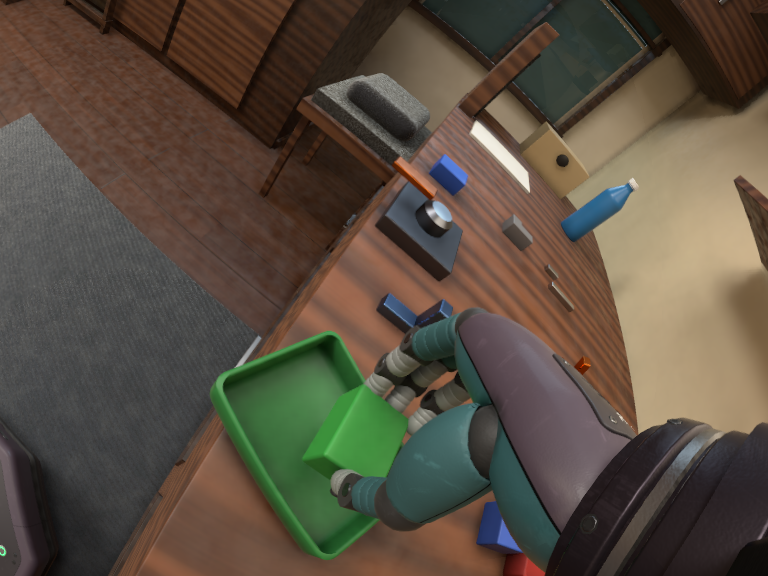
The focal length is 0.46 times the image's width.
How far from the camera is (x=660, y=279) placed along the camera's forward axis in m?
0.91

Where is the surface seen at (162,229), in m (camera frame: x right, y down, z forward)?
(-0.740, -0.195, 1.015)

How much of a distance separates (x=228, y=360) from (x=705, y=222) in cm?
159.6

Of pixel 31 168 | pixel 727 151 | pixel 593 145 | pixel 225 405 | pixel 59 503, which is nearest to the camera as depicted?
pixel 225 405

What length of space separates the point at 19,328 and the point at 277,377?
95.0cm

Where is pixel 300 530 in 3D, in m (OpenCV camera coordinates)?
(-0.047, 0.137, 0.165)

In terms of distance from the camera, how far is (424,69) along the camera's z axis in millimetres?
1670

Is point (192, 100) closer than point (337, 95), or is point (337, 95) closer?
point (337, 95)

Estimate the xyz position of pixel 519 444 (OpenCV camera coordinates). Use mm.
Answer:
(32, 37, 75)

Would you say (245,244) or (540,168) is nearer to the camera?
(540,168)

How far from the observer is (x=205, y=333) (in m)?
0.94

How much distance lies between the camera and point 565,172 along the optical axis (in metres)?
1.06

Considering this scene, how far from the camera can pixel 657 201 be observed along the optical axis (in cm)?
111.4

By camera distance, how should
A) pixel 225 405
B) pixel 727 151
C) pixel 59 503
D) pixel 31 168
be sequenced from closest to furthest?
pixel 225 405, pixel 59 503, pixel 31 168, pixel 727 151

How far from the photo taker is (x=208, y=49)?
1231mm

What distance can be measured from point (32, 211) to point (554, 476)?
1.33 metres

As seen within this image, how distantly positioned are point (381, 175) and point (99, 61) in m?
1.60

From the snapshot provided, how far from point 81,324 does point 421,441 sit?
1.03 meters

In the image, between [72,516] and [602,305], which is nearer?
[72,516]

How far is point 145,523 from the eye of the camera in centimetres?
35.6

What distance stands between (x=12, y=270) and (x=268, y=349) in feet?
3.02

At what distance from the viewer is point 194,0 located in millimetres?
1073

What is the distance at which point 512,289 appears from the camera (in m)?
0.52
